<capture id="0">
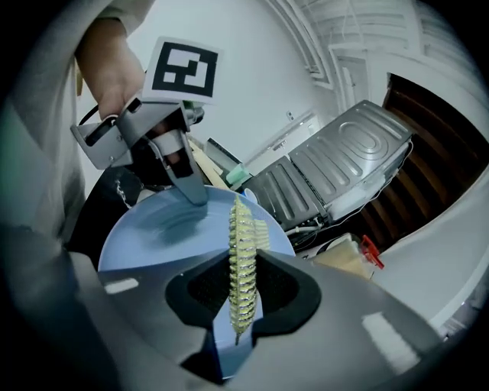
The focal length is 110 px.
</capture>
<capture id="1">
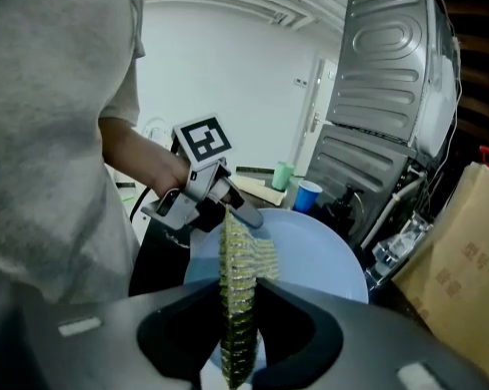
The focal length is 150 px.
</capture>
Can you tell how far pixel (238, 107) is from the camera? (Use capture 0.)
Approximately 5.5 ft
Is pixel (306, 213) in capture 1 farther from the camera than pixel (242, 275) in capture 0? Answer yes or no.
Yes
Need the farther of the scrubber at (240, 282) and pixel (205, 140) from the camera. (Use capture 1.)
Pixel (205, 140)
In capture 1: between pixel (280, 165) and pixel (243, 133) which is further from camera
Pixel (243, 133)
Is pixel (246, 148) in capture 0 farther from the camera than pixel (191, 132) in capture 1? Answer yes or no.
Yes
